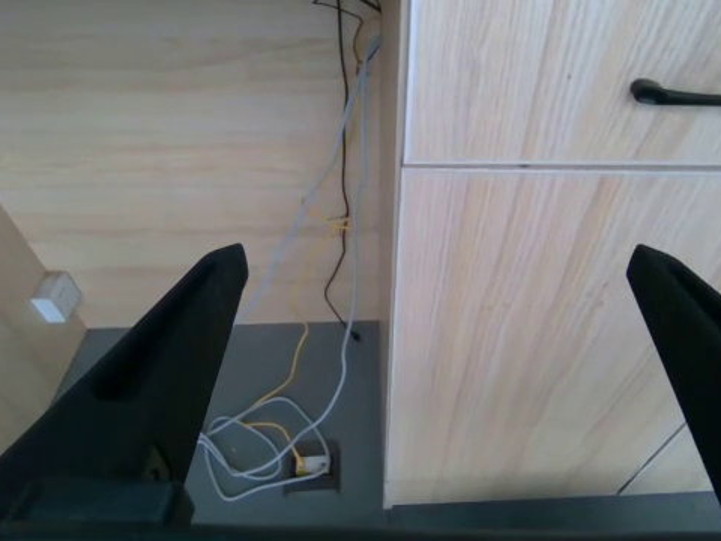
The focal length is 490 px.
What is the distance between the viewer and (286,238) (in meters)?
1.11

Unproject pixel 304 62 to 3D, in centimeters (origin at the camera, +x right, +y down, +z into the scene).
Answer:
(-8.9, -32.8, 84.5)

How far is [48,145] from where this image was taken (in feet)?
3.21

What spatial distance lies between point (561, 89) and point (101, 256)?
109.0 cm

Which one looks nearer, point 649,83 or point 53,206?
point 649,83

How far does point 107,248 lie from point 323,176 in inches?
20.12

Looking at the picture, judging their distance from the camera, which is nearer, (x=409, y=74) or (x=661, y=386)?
(x=409, y=74)

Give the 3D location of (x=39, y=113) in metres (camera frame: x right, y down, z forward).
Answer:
(-0.541, -0.265, 0.939)

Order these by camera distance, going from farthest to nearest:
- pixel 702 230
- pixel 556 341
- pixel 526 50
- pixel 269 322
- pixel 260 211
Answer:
pixel 269 322, pixel 260 211, pixel 556 341, pixel 702 230, pixel 526 50

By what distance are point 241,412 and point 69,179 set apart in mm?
578

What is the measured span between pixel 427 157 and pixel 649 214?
18.7 cm

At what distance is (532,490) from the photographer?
0.84m

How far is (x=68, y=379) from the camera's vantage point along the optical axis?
123.9 centimetres

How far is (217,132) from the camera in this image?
94.6cm

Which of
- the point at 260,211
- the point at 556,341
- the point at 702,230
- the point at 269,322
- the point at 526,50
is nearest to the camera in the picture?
the point at 526,50

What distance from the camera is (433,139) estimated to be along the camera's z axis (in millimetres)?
360

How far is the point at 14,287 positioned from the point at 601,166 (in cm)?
113.7

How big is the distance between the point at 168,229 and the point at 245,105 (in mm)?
345

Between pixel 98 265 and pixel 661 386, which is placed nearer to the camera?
pixel 661 386

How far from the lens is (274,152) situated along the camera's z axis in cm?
96.5

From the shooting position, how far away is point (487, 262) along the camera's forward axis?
1.451 ft

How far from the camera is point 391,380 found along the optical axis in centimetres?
59.2

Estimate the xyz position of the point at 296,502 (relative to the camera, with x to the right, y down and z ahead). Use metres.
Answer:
(-0.127, 0.469, 1.038)
